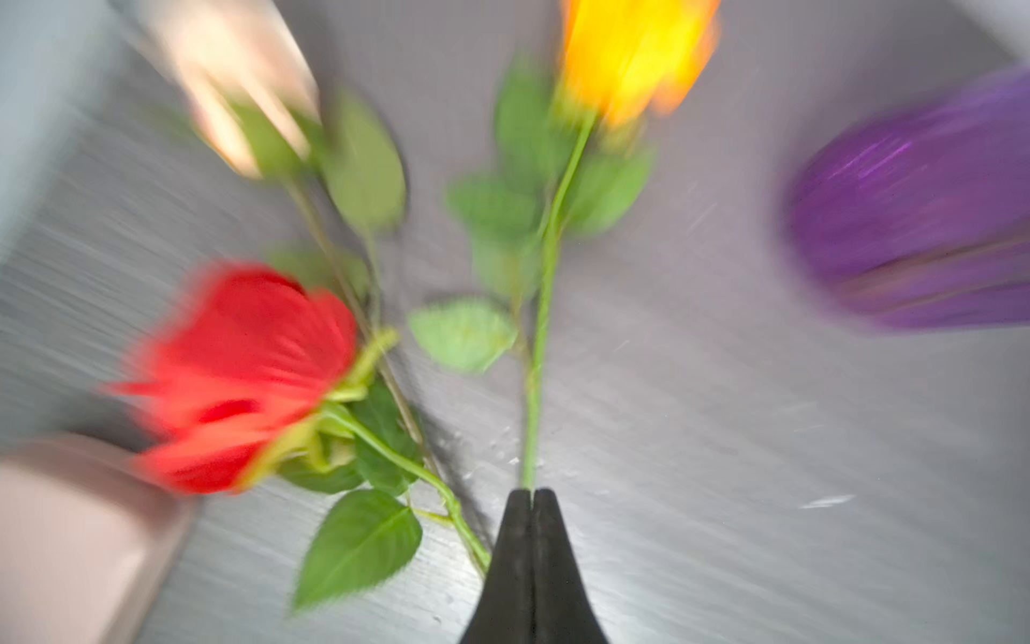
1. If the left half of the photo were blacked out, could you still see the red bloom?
no
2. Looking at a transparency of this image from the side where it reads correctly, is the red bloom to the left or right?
left
